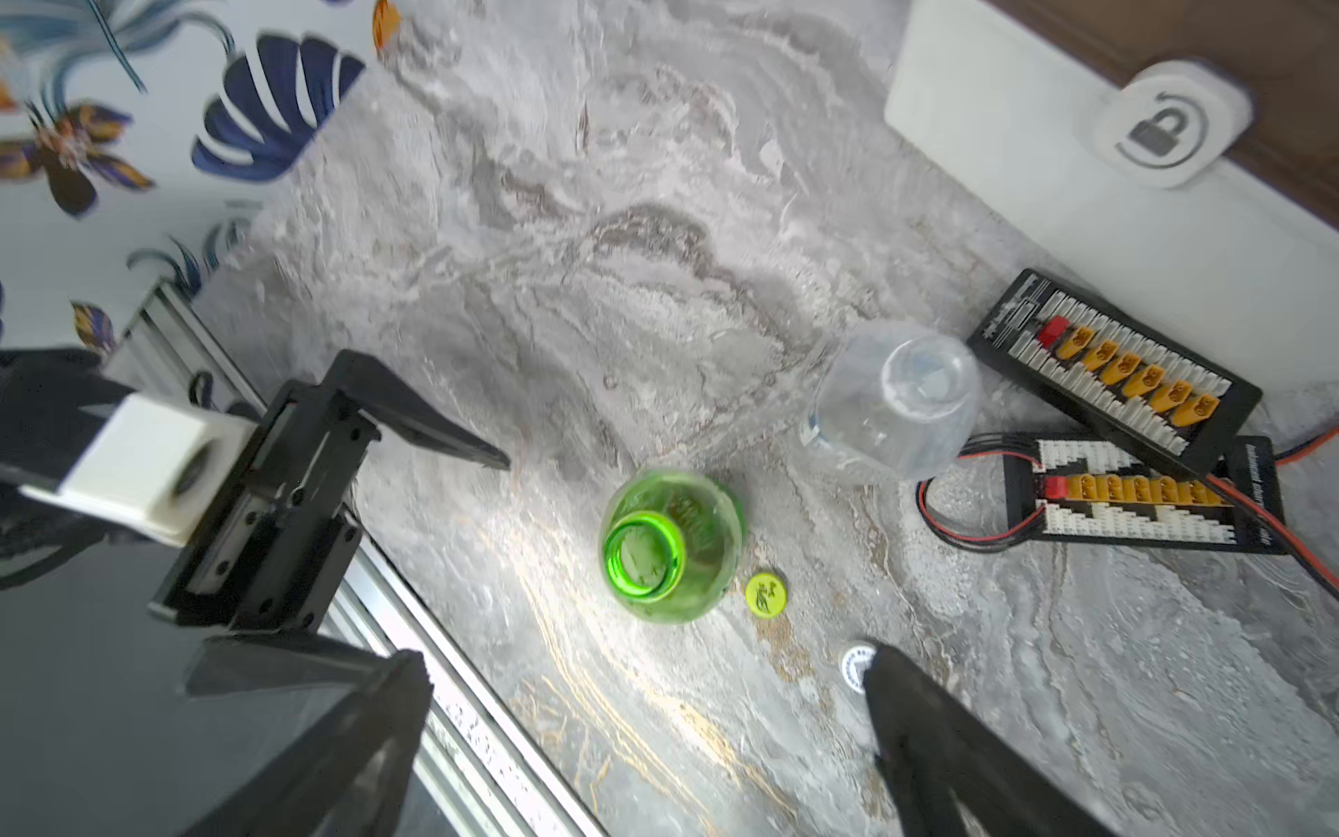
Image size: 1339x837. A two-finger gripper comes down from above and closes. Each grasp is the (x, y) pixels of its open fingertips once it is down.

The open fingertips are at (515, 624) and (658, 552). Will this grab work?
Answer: No

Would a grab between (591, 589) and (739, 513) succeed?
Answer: Yes

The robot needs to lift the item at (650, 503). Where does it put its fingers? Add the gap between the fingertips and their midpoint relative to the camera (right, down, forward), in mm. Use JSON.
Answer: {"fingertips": [[573, 558], [761, 536]], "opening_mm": 86, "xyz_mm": [6, 58, 210]}

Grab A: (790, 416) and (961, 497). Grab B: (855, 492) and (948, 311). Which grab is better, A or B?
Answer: B

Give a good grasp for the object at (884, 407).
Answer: [[817, 356], [992, 434]]

